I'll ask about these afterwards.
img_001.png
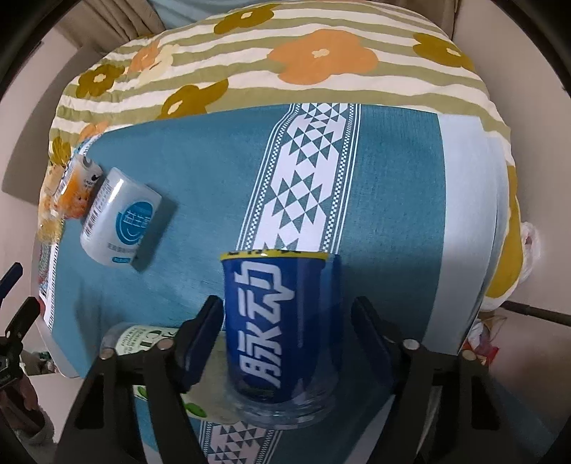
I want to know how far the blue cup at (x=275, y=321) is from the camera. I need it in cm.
8.2
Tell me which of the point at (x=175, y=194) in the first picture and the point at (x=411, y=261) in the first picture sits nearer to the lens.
point at (x=411, y=261) in the first picture
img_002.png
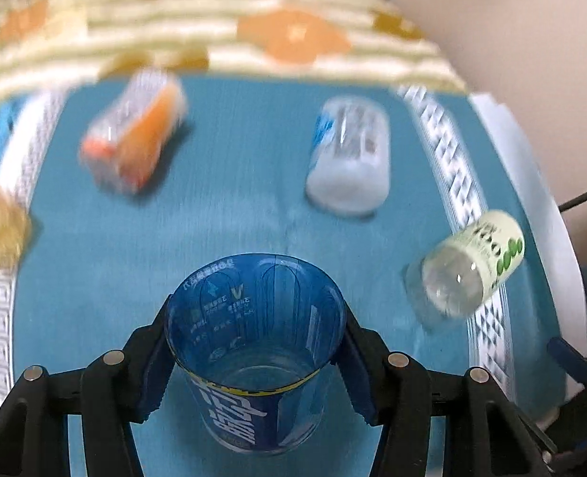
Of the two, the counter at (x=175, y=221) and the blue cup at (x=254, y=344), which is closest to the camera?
blue cup
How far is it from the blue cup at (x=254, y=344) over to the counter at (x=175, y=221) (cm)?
12.8
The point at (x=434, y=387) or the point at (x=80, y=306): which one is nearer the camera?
point at (x=434, y=387)
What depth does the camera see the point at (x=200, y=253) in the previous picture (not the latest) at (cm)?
16.3
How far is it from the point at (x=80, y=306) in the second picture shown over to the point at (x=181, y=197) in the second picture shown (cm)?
11.9
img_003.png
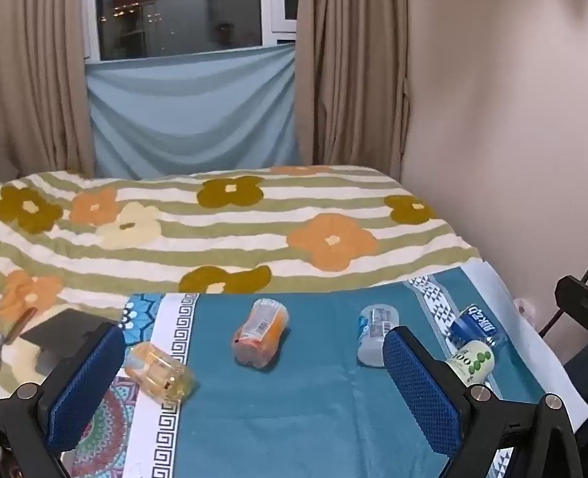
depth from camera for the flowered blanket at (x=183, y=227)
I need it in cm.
98.6
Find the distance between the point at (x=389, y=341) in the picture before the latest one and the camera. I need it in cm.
21.5
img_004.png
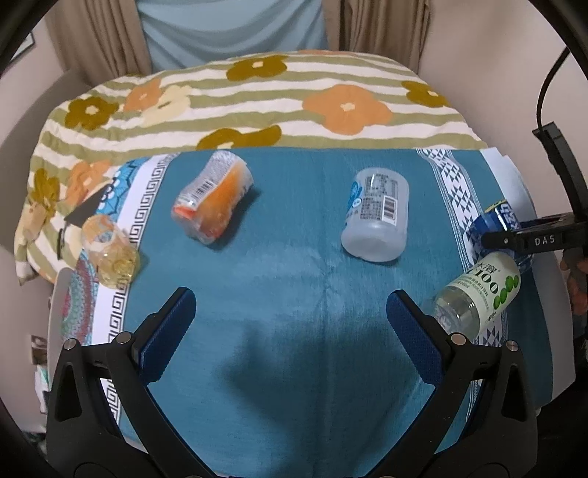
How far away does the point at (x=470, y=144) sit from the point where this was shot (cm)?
48.5
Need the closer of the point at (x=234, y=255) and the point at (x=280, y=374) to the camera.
point at (x=280, y=374)
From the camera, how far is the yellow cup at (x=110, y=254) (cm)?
18.2
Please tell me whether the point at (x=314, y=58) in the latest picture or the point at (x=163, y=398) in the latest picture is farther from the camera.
point at (x=314, y=58) in the latest picture
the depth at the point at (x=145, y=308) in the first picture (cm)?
16.8
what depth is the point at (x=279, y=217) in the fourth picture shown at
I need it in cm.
24.6
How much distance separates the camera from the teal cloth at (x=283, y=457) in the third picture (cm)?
29.3
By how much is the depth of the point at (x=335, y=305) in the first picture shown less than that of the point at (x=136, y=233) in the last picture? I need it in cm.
15.1
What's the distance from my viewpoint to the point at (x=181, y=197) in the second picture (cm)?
21.8
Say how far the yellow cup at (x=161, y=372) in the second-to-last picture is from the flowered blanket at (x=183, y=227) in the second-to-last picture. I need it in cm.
72.8
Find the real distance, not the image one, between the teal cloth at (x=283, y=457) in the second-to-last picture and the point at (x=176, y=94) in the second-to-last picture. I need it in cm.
154.2
